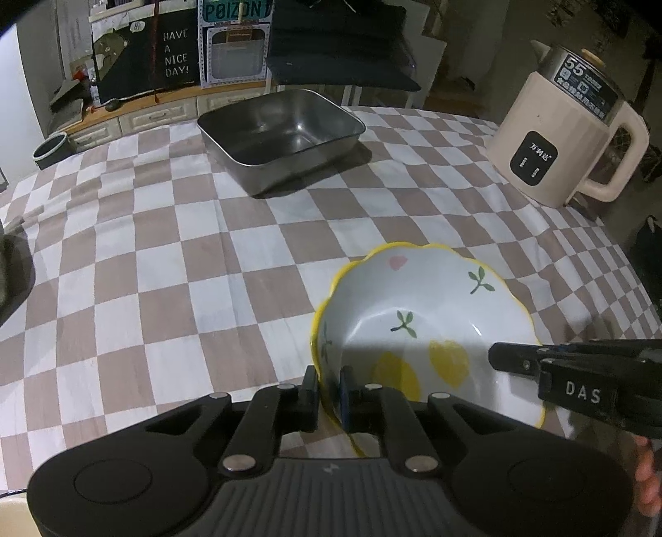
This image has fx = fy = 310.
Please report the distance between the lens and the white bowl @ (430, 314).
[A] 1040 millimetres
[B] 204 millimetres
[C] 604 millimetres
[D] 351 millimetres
[B] 204 millimetres
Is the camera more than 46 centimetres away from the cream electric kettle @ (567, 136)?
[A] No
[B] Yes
[A] No
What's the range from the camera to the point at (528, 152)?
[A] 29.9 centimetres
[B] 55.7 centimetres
[A] 29.9 centimetres
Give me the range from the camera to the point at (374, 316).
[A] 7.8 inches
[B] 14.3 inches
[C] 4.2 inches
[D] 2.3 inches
[A] 7.8 inches
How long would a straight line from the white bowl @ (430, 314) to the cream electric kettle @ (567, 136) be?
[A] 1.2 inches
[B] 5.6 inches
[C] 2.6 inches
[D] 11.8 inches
[D] 11.8 inches
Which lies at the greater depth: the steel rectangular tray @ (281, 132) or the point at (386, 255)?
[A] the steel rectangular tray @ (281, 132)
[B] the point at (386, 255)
[A] the steel rectangular tray @ (281, 132)
